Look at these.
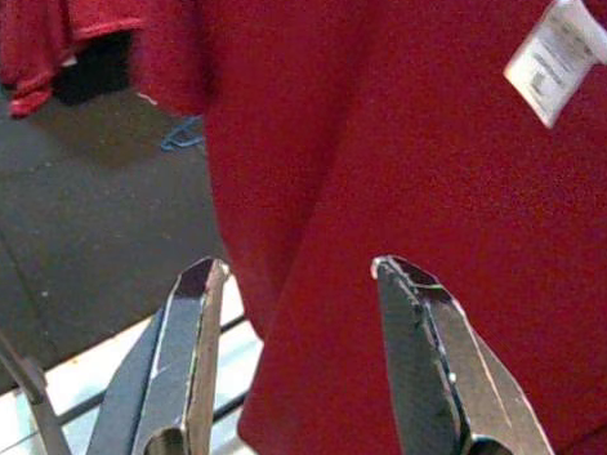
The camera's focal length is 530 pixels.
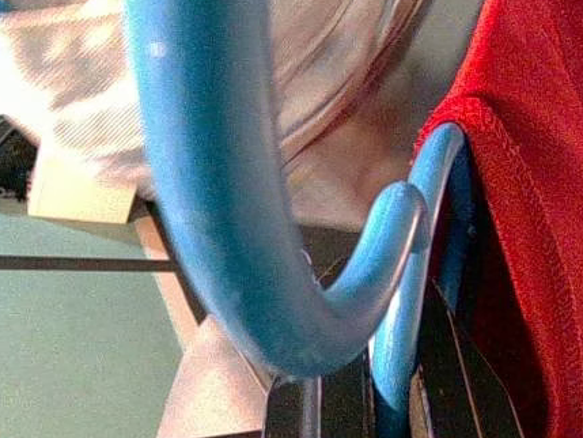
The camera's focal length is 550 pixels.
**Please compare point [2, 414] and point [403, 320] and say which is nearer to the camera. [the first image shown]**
point [403, 320]

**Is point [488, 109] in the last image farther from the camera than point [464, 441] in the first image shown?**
yes

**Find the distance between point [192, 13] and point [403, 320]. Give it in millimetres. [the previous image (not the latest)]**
approximately 325 mm

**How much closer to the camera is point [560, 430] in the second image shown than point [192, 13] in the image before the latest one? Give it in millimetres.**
270 mm

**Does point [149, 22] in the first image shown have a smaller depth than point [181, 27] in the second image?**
no

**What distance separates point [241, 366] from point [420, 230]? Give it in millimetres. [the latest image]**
approximately 941 mm

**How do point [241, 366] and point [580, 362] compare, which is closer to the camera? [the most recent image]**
point [580, 362]

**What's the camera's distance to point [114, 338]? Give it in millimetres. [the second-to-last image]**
approximately 897 mm

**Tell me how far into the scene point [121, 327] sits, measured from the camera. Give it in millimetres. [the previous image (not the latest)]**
approximately 912 mm

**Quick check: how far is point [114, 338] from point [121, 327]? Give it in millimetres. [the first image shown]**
approximately 24 mm

